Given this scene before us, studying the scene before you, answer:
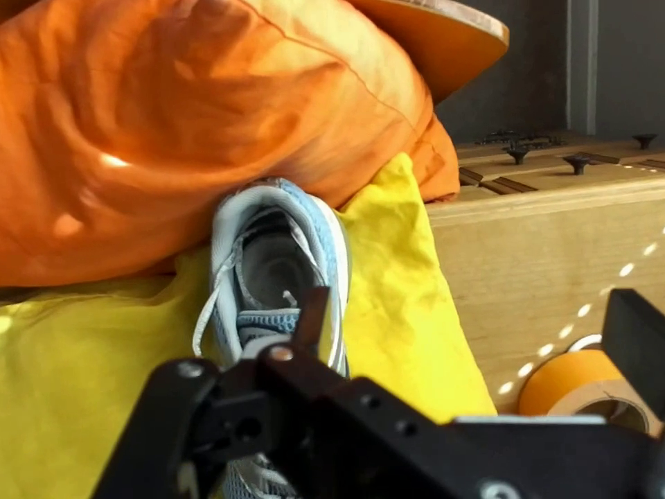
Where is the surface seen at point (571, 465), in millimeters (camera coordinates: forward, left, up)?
(82, -40, -36)

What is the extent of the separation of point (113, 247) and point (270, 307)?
0.099 m

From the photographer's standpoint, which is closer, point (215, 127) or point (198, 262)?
point (215, 127)

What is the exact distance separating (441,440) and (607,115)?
1.144 m

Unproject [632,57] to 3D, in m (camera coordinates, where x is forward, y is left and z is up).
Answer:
(0.930, -0.570, 0.365)

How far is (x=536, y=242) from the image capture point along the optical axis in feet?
1.426

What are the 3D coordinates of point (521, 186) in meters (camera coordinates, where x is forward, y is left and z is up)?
(0.479, -0.182, 0.061)

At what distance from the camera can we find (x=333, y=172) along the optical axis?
1.152 feet

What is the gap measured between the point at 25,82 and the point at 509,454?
314 mm

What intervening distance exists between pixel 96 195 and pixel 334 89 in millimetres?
136

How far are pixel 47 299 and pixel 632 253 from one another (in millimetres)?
471

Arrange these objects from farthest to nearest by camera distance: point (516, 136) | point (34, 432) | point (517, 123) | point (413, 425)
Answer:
point (517, 123)
point (516, 136)
point (34, 432)
point (413, 425)

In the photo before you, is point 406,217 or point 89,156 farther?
point 406,217

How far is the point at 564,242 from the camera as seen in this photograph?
17.17 inches

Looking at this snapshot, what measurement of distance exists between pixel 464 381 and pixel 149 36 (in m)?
0.304

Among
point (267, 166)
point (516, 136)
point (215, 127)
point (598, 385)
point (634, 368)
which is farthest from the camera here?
point (516, 136)

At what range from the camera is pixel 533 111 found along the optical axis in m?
1.163

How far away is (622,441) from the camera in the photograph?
87mm

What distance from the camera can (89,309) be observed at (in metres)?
0.345

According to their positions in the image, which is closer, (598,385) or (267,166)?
(267,166)

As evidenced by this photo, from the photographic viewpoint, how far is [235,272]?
320mm

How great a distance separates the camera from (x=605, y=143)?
2.590 feet

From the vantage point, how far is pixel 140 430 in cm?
9.2
